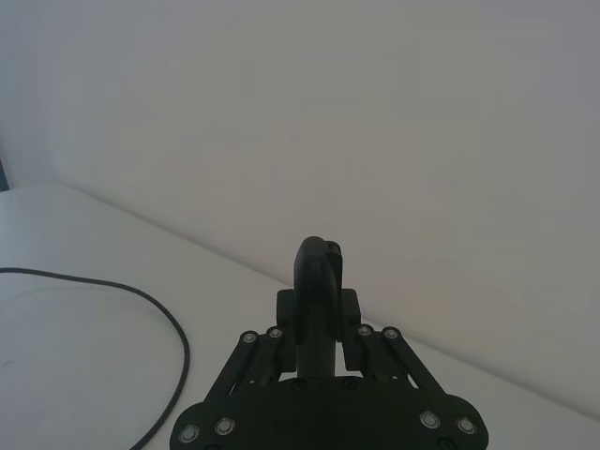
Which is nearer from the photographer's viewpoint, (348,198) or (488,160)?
(488,160)

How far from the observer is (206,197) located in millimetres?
471

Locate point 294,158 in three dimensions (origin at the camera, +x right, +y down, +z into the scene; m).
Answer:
(-0.007, -0.067, 0.372)

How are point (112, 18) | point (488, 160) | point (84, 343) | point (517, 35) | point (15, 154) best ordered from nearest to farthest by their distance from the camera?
point (517, 35) < point (488, 160) < point (84, 343) < point (112, 18) < point (15, 154)

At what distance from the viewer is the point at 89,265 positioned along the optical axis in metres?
0.431

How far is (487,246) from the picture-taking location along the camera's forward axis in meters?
0.306

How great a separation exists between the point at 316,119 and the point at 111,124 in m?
0.336

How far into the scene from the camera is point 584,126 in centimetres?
23.7

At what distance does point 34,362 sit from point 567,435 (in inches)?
17.49

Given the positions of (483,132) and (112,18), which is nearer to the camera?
(483,132)

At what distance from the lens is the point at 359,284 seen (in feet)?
1.312

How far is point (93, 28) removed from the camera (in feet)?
1.475

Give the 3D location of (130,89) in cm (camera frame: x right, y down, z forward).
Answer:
(-21.6, -17.2, 46.2)

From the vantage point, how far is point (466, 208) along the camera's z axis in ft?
0.990

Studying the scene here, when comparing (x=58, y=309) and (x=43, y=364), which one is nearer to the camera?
(x=43, y=364)

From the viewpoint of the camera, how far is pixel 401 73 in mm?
281

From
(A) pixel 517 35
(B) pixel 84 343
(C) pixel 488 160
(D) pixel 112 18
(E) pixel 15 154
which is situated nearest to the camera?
(A) pixel 517 35

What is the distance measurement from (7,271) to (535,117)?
0.525m

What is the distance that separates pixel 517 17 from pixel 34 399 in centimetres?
43.7

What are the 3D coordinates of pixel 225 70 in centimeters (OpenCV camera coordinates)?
(-7.7, -15.6, 37.0)

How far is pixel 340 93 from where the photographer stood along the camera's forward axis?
315 mm

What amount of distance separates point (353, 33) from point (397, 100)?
6.2 cm

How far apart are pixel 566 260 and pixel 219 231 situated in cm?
37.2
